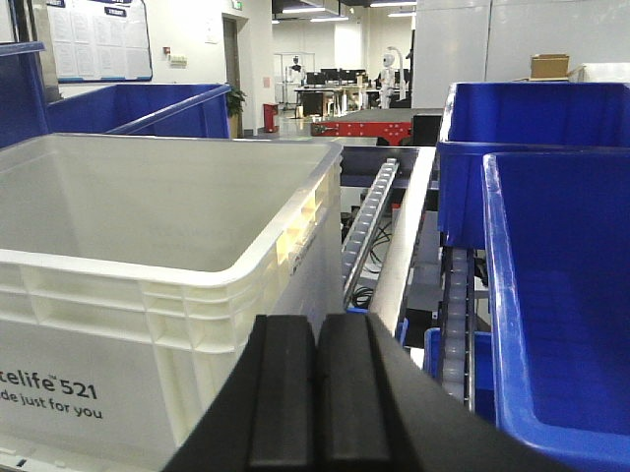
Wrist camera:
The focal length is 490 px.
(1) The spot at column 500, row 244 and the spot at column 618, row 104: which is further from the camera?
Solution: Between the spot at column 500, row 244 and the spot at column 618, row 104, the object deeper in the scene is the spot at column 618, row 104.
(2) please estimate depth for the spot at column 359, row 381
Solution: Along the camera's viewing axis, the spot at column 359, row 381 is 9.3 centimetres out.
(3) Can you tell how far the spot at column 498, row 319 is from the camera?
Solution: In this image, the depth of the spot at column 498, row 319 is roughly 33.9 centimetres.
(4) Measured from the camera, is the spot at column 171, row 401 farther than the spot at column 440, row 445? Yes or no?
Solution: yes
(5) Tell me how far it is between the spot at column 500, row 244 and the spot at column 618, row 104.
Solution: The 3D distance between the spot at column 500, row 244 and the spot at column 618, row 104 comes to 72.1 centimetres.
